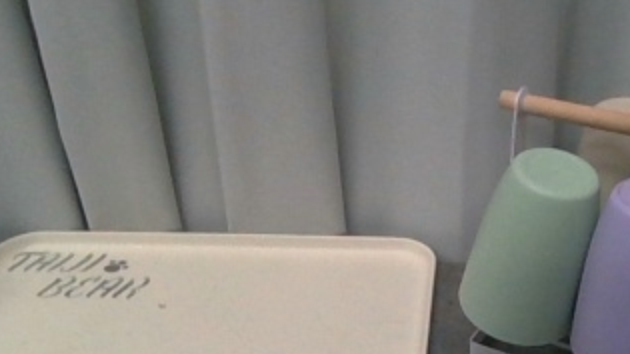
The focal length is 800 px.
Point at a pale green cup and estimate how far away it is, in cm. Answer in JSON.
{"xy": [535, 235], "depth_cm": 46.5}
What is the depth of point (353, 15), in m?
0.603
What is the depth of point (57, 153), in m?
0.674
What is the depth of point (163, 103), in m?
0.656
